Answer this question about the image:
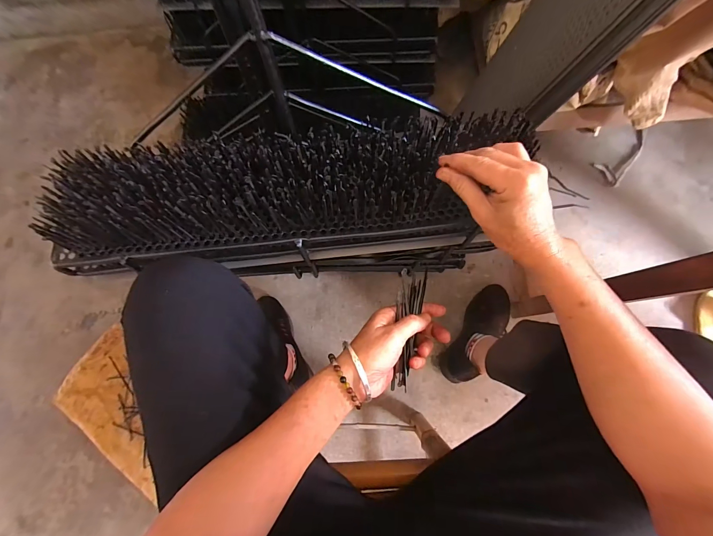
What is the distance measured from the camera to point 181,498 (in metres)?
0.275

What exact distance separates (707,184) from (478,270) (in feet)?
2.438

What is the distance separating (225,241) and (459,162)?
0.279 m

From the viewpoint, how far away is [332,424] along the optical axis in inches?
11.86

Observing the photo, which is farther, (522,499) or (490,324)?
(490,324)

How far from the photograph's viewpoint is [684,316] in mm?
778

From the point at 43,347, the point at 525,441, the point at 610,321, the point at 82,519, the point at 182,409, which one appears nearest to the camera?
the point at 610,321

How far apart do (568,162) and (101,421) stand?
136.8cm

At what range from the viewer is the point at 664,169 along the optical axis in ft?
2.821

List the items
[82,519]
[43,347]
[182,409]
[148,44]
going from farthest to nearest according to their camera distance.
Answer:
[148,44] → [43,347] → [82,519] → [182,409]

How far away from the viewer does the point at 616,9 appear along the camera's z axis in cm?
35.4

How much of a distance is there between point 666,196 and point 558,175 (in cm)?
29.8

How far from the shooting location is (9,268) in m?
0.823

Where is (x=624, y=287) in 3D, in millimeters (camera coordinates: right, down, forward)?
(380, 28, 442)

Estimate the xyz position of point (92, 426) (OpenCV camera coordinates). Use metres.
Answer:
(-0.607, 0.365, 0.717)

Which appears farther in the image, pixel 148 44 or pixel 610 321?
pixel 148 44

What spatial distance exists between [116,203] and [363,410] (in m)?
0.628

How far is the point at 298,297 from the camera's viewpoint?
2.610 feet

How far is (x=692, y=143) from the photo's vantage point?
2.878ft

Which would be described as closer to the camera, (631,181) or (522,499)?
(522,499)

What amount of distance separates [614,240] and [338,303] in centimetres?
74.4

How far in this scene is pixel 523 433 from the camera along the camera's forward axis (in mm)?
377

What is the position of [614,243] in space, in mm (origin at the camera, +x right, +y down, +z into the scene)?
(677, -65, 819)
